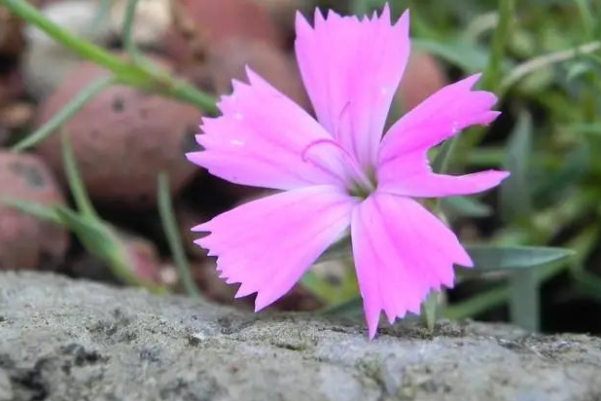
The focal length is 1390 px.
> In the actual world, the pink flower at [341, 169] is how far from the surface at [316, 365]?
17 millimeters.
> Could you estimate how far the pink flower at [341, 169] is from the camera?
109 millimeters.
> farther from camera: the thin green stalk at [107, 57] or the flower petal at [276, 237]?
The thin green stalk.
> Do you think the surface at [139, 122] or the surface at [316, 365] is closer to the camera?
The surface at [316, 365].
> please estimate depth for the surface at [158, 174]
143 millimeters.
